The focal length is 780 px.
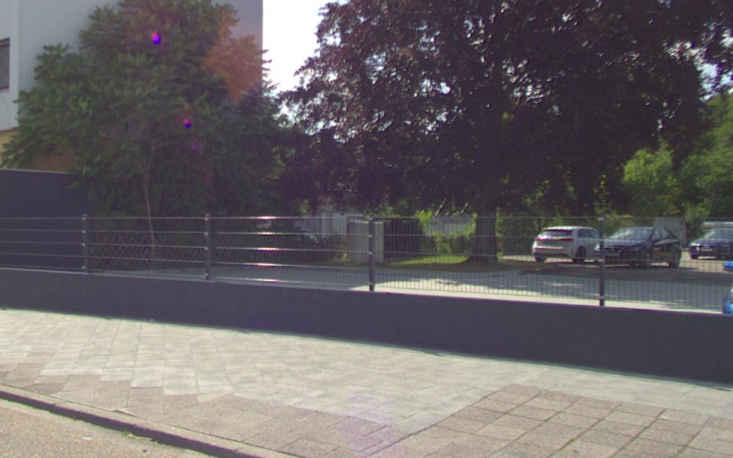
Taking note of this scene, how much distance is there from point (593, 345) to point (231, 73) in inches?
753

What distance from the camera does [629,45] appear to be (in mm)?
23930

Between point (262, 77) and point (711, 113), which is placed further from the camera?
point (262, 77)

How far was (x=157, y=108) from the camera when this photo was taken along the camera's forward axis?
20.7 metres

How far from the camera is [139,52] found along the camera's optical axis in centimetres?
2251

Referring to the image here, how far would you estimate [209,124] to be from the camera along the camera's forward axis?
21157 mm

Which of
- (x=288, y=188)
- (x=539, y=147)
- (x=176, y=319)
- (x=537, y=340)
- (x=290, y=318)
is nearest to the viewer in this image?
(x=537, y=340)

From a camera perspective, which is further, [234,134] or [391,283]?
[234,134]

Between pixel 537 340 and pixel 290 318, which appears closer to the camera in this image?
pixel 537 340

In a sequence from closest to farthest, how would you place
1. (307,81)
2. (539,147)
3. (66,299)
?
(66,299)
(539,147)
(307,81)

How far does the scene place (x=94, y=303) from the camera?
37.5ft

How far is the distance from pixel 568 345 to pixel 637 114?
18.4m

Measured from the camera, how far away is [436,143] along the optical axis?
26572mm

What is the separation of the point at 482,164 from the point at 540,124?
7.08ft

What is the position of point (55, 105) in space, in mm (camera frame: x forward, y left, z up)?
(19887, 8308, 3253)

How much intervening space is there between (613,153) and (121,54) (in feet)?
49.5

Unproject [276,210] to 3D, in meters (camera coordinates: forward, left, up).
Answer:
(26.46, 3.08, 0.62)

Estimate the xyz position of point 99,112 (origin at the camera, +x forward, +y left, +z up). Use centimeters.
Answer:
(2073, 738, 315)

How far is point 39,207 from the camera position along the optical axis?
19.1 meters

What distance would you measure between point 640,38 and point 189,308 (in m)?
17.4

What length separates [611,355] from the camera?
8.05 m

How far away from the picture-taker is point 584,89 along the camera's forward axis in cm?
2353

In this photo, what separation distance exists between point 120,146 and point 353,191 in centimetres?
807
